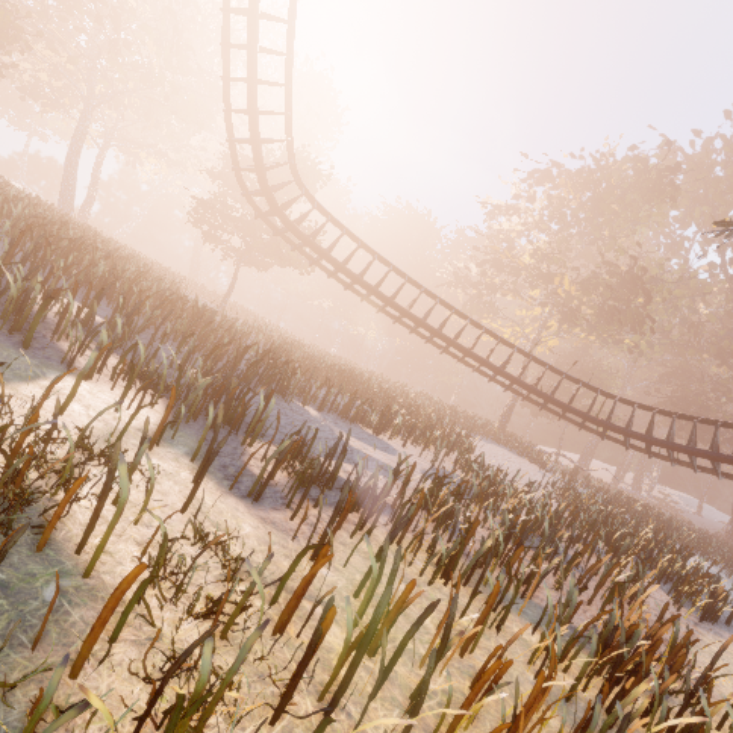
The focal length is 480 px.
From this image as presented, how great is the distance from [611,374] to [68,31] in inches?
2121

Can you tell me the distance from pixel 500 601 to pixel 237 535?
4.25 metres

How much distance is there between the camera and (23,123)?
60299 millimetres

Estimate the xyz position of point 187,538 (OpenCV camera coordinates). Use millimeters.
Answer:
(-1857, 1794, 4947)

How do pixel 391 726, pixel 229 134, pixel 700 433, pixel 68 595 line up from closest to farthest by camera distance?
1. pixel 68 595
2. pixel 391 726
3. pixel 229 134
4. pixel 700 433

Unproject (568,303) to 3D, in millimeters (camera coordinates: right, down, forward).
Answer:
(15963, -4837, 38354)

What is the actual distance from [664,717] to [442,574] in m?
3.21

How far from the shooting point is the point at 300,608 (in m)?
5.12

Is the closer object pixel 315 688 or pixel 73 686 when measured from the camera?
pixel 73 686

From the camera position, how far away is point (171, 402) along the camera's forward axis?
21.8 feet

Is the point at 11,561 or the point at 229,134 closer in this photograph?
the point at 11,561

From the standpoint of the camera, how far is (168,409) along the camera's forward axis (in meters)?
6.70

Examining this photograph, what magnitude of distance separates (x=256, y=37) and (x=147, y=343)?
10.5 m

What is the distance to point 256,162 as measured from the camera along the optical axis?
17.4 meters

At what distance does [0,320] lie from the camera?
829cm

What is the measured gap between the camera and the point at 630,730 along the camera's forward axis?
16.1ft

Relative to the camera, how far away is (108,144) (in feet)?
138

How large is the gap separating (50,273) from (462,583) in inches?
387

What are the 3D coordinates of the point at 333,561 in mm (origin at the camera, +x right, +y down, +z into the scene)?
(-440, 2670, 6466)

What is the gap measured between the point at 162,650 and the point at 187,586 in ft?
2.01

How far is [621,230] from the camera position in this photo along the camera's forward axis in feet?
133

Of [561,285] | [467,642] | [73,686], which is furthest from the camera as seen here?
[561,285]
